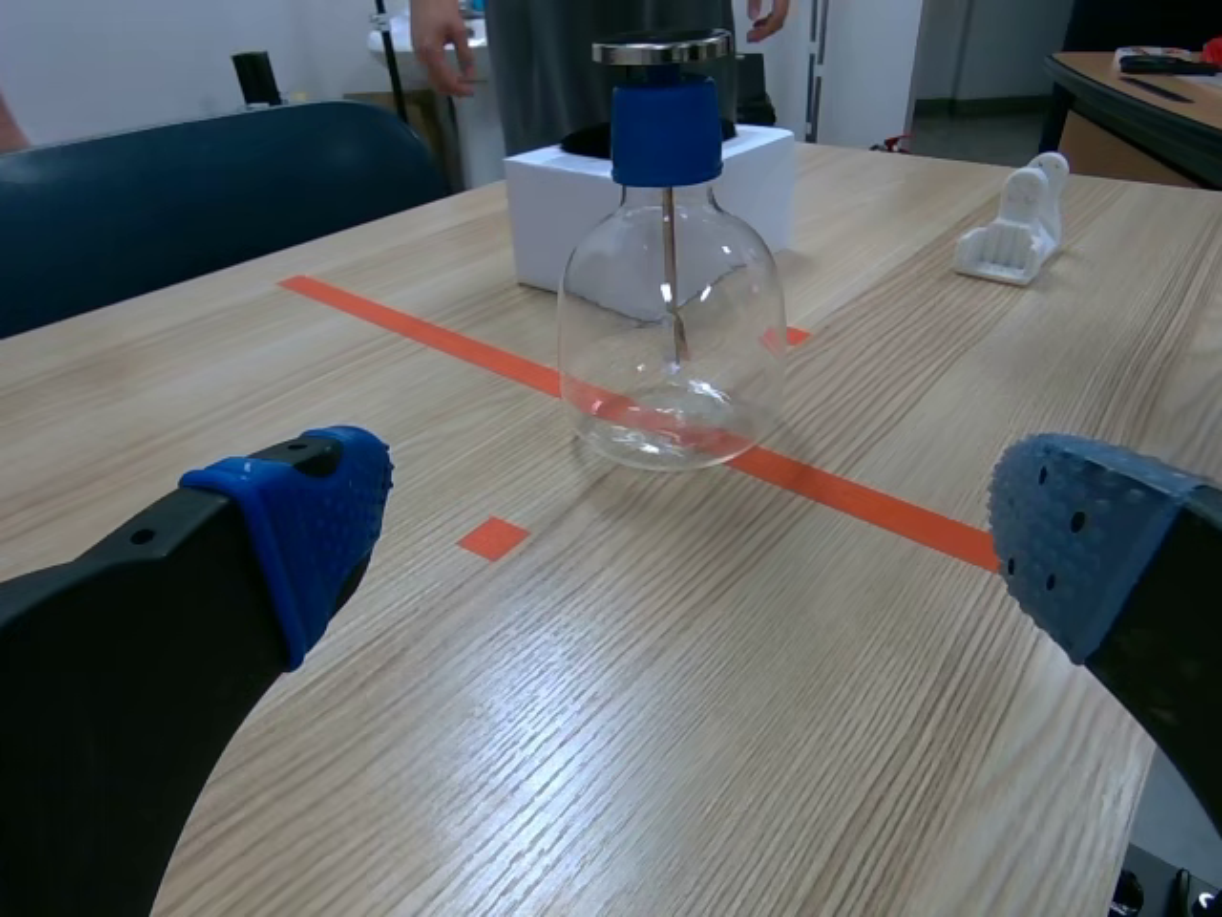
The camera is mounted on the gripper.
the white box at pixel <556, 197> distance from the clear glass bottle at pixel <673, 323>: 7.8 inches
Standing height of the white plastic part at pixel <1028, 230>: 1.9 inches
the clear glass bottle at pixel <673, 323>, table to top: 4.0 inches
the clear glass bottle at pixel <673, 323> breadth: 3.6 inches
